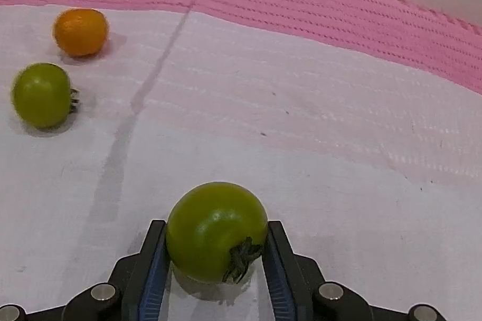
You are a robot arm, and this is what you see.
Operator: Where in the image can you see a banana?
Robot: I can't see the banana here.
Operator: Locate a green tomato with one point.
Robot: (212, 229)
